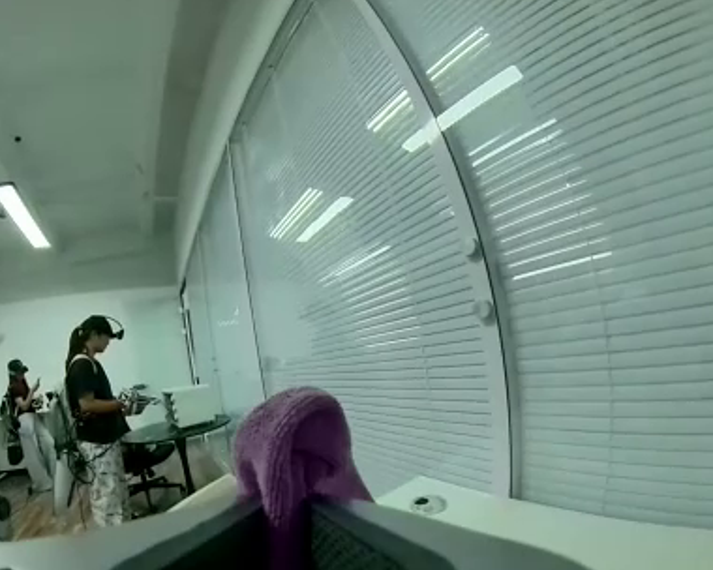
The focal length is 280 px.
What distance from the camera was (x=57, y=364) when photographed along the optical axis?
239.8 cm

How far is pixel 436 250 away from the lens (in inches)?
22.86

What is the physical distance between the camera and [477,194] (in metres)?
0.52

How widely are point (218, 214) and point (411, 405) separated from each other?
69.58 inches

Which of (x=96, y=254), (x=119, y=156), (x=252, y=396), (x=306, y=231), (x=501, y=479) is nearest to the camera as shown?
(x=501, y=479)

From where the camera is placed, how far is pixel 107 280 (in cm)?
321.9

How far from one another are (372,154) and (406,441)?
690 mm

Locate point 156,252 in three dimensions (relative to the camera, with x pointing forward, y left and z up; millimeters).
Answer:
(3825, 3072, 664)

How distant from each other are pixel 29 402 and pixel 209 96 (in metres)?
3.65

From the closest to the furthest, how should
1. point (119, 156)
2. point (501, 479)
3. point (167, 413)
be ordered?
point (501, 479)
point (167, 413)
point (119, 156)

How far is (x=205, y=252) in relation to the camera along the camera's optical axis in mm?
2179

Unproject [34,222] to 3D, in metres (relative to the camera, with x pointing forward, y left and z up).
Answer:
(1.775, 3.101, 0.883)

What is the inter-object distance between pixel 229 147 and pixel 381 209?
1345 mm

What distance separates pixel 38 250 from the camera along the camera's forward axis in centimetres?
264.5

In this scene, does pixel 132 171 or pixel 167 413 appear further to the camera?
pixel 132 171

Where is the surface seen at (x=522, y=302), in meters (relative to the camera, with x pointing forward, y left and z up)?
(0.458, -0.273, -0.019)

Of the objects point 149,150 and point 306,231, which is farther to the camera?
point 149,150

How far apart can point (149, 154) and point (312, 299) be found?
9.367 ft

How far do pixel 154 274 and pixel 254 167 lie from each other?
11.609 feet

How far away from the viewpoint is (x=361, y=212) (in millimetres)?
745

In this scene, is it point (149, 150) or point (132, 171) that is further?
point (132, 171)

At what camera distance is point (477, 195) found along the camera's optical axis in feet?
1.71

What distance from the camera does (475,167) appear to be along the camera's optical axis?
520 millimetres
